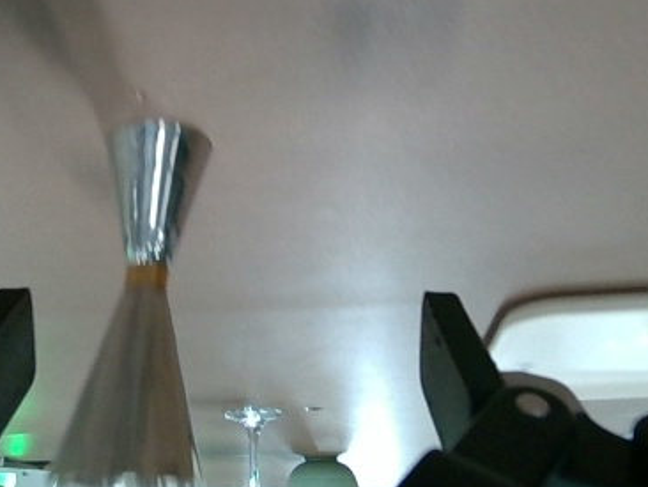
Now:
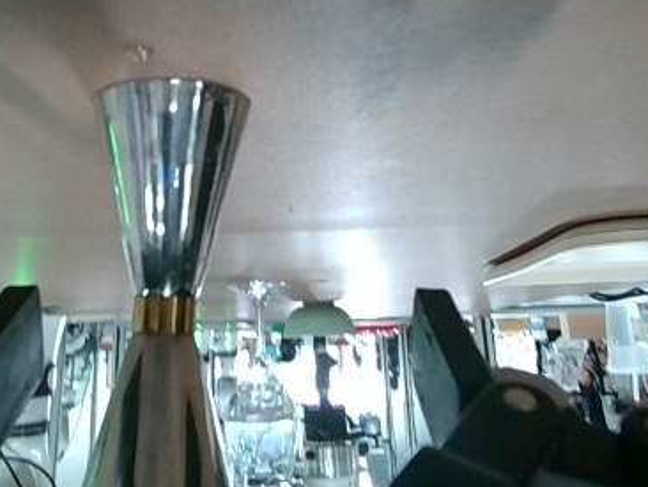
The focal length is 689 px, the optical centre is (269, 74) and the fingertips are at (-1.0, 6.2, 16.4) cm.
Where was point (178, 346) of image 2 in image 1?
[157, 297]
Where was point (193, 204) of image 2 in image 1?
[172, 207]
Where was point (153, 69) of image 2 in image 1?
[146, 113]
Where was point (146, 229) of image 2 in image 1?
[136, 221]
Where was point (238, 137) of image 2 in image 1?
[207, 168]
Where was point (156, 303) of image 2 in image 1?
[138, 273]
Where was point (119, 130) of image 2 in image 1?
[121, 157]
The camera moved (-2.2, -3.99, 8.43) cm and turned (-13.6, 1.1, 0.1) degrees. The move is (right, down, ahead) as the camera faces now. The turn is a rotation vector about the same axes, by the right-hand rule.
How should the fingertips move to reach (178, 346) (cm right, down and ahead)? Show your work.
Match in image 1: (157, 297)
Lens distortion: small
With the camera's turn undone = (157, 297) rotated by (13.6, -1.1, -0.1) degrees = (149, 127)
Disparity in y = 127 - 346 = -219 px
Pixels from centre = 127 - 74 = 53 px
Depth = (focal length * move down - pixels from centre * move ahead) / disparity = (689 * (-3.99) - 53 * 8.43) / (-219) = (-2749.11 - 446.79) / (-219) = -3195.9 / (-219) = 14.6 cm
Right of the camera = (x - centre x) * depth / focal length = (178 - 269) * 14.6 / 689 = -1.9 cm
Down from the camera = (y - centre y) * depth / focal length = (346 - 74) * 14.6 / 689 = 5.8 cm
Offset = (right, down, depth) - fingertips = (-1.9, 5.8, 14.6) - (-1.0, 6.2, 16.4) = (-0.9, -0.4, -1.8) cm
Would the fingertips close on that exact spot? yes
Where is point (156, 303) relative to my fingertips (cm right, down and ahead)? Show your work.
Match in image 1: (138, 273)
Lens distortion: small
With the camera's turn undone = (138, 273) rotated by (13.6, -1.1, -0.1) degrees = (130, 105)
Disparity in y = 105 - 303 = -198 px
Pixels from centre = 105 - 74 = 31 px
Depth = (focal length * move down - pixels from centre * move ahead) / disparity = (689 * (-3.99) - 31 * 8.43) / (-198) = (-2749.11 - 261.33) / (-198) = -3010.44 / (-198) = 15.2 cm
Right of the camera = (x - centre x) * depth / focal length = (156 - 269) * 15.2 / 689 = -2.5 cm
Down from the camera = (y - centre y) * depth / focal length = (303 - 74) * 15.2 / 689 = 5.1 cm
Offset = (right, down, depth) - fingertips = (-2.5, 5.1, 15.2) - (-1.0, 6.2, 16.4) = (-1.5, -1.1, -1.2) cm
Would the fingertips close on that exact spot? maybe
